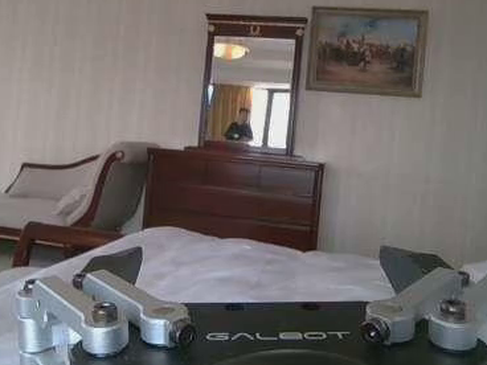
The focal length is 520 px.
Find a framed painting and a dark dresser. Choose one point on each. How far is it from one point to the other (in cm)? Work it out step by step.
Framed painting: pixel (365, 50), depth ≈ 360.8 cm
Dark dresser: pixel (219, 193), depth ≈ 332.0 cm
Difference in the image plane ≈ 139.0 cm
Depth difference = 360.8 - 332.0 = 28.8 cm
Total distance = √(difference in the image plane² + depth difference²) = √(139.0² + 28.8²) = 142.0 cm
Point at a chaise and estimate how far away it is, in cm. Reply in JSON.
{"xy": [91, 193], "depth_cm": 319.4}
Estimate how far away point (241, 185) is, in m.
3.30
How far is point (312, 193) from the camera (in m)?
3.22
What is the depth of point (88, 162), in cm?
388.4
